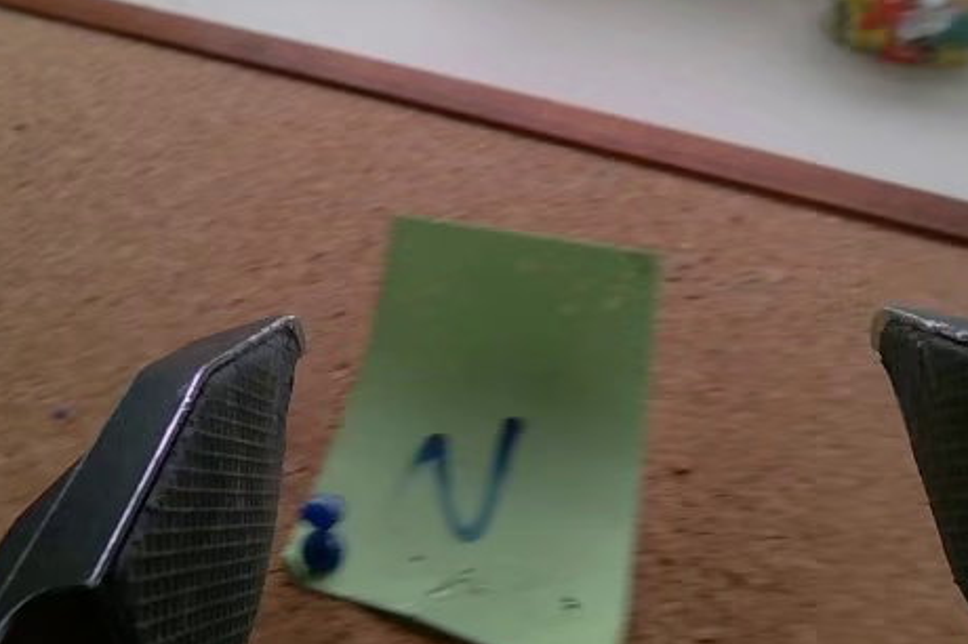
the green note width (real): 2 in
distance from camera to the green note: 6 in
